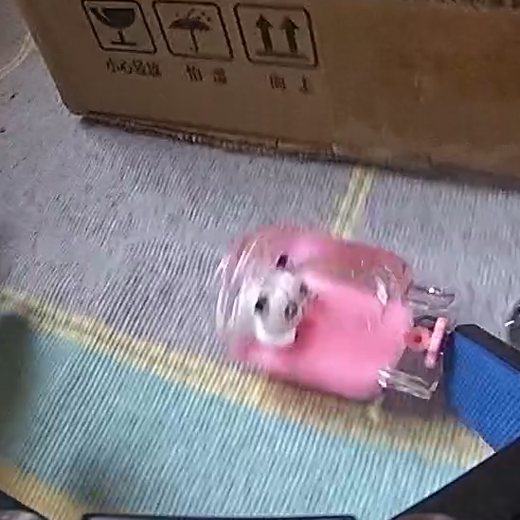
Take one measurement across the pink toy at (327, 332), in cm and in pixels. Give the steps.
Actual span ≈ 3.2 cm
Opposite edges: (313, 389), (351, 242)
Apparent span = √((351 − 313)² + (389 − 242)²) = 152 px
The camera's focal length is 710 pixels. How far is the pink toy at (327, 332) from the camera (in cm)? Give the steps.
Distance from the camera = focal length × actual span / apparent span = 710 × 3.2 / 152 = 14.9 cm
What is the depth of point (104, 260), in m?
0.198
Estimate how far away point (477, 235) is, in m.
0.175
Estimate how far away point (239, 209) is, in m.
0.200
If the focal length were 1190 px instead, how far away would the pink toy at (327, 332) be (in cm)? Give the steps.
Distance from the camera = focal length × actual span / apparent span = 1190 × 3.2 / 152 = 25.1 cm
